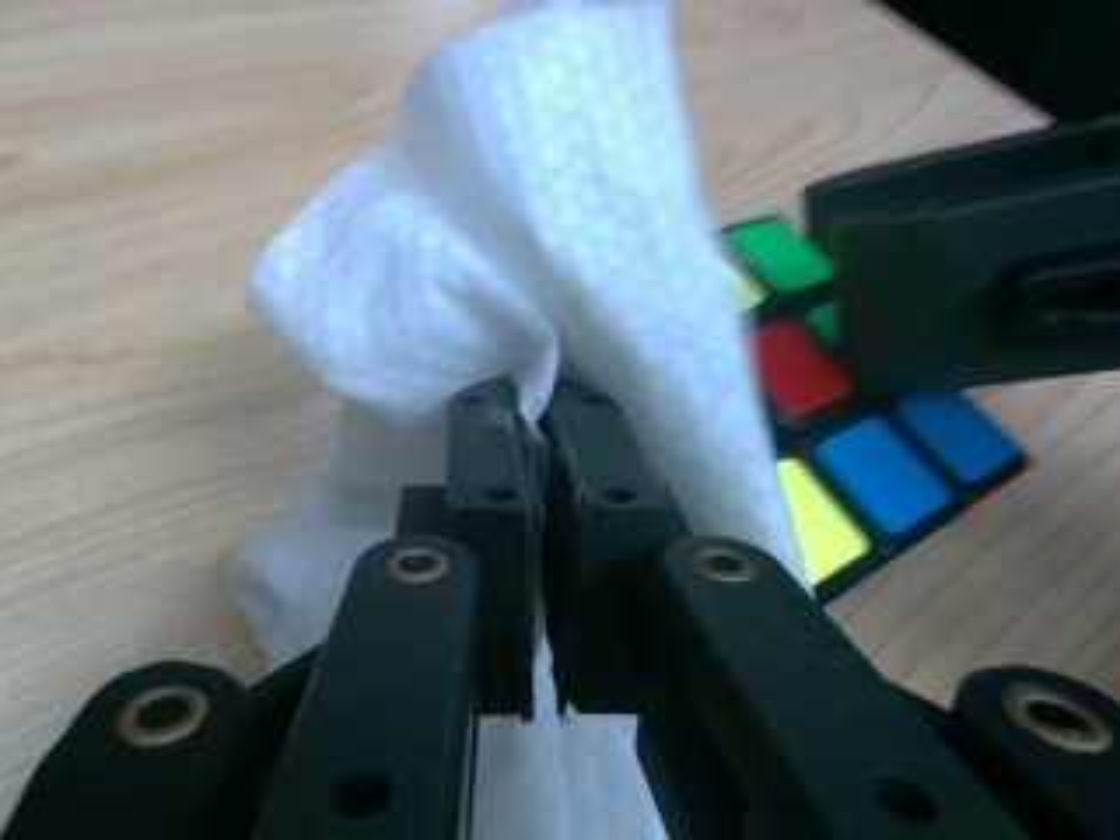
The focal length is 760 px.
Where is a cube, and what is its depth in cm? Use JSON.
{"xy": [848, 460], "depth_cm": 10.0}
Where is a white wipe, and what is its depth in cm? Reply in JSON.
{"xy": [537, 264], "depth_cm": 8.6}
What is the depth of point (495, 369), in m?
0.092
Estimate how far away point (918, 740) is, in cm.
4.8
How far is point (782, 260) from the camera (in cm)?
12.1
